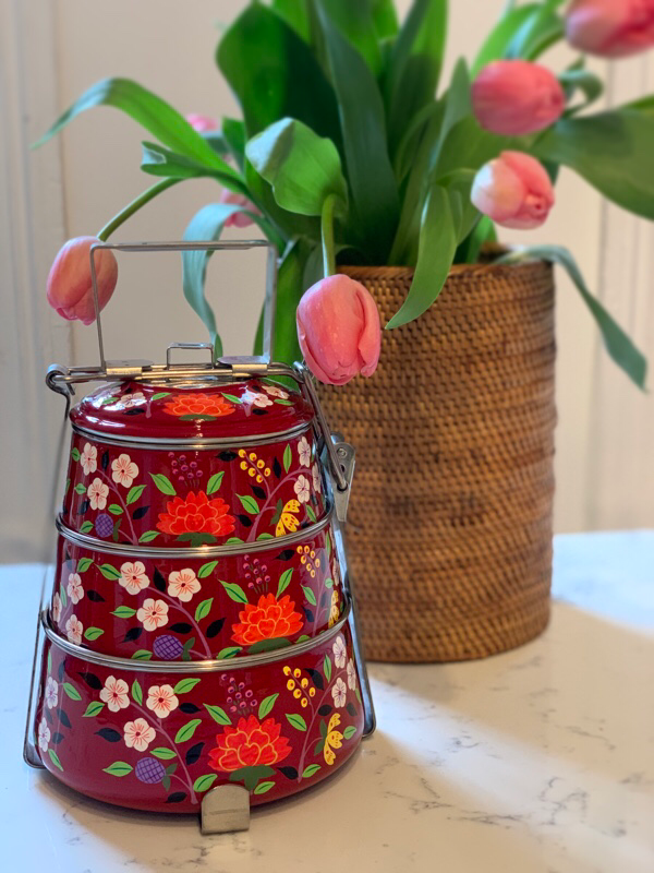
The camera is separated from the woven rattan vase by 945 mm.
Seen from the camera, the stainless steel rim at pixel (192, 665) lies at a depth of 772 mm.
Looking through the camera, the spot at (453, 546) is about 959 mm away.
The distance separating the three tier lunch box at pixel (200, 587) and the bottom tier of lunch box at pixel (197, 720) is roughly 64 mm.
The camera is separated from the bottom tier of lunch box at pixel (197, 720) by 774 mm.
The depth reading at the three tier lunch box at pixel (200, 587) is 773 mm.
